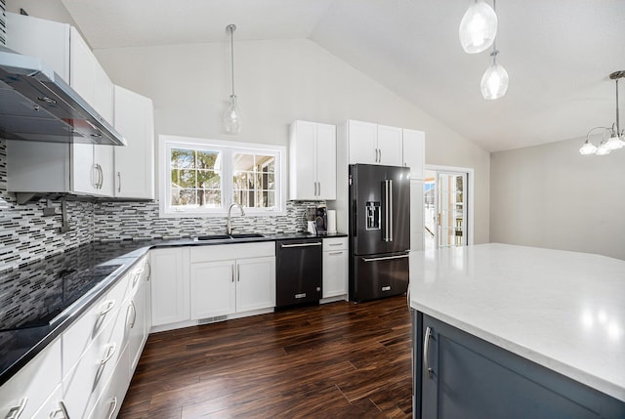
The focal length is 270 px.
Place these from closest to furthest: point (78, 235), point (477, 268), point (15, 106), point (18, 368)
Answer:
1. point (18, 368)
2. point (15, 106)
3. point (477, 268)
4. point (78, 235)

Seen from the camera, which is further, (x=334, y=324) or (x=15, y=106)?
(x=334, y=324)

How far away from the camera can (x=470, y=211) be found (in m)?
5.28

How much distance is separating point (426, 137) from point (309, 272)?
3.36 m

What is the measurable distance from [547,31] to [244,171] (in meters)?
3.57

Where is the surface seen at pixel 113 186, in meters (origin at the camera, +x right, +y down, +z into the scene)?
(-1.74, -0.21, 2.38)

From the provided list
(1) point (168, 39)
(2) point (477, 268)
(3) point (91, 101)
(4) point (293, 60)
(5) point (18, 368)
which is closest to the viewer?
(5) point (18, 368)

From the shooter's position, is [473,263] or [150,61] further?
[150,61]

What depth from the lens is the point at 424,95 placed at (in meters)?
4.32

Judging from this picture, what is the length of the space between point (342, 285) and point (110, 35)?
3697 millimetres

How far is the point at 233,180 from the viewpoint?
3518mm

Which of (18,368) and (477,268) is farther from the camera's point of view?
(477,268)

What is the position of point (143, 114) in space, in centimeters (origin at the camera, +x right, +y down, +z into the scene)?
(-165, -92, 264)

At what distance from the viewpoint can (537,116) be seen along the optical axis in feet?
13.2

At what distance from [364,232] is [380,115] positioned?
214cm

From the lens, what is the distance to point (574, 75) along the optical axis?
3.12 m

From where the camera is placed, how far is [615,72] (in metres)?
2.94

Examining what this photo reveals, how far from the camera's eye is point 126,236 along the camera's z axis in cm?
293

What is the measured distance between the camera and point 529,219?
16.1 ft

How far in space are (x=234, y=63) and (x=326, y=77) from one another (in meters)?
1.33

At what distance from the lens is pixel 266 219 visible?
143 inches

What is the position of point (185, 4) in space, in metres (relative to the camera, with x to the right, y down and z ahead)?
(-1.19, -1.92, 2.54)

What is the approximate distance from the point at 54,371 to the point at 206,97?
124 inches
